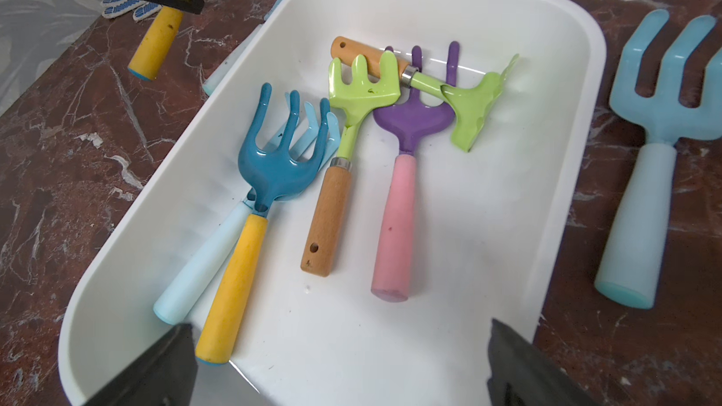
* **L/R of the pale blue hand rake at x=629, y=268 w.r.t. gripper:** Right
* **L/R of the wooden handle at x=325, y=229 w.r.t. gripper:** Left
* **the pale blue hand rake at x=629, y=268 approach depth from fingertips:** 6.8 centimetres
